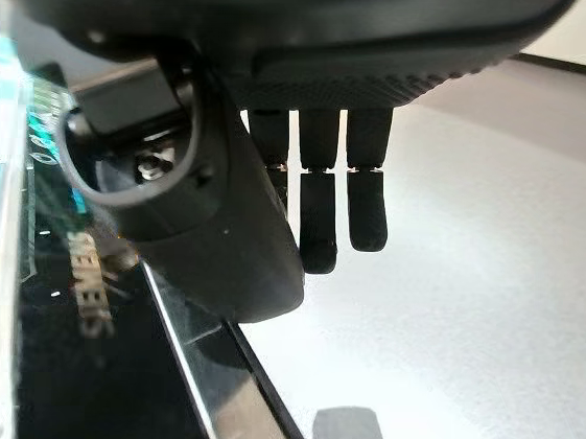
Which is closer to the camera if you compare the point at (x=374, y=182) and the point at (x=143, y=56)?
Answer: point at (x=143, y=56)
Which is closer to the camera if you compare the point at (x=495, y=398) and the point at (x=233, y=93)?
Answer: point at (x=233, y=93)
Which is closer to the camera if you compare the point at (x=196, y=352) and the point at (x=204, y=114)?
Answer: point at (x=204, y=114)
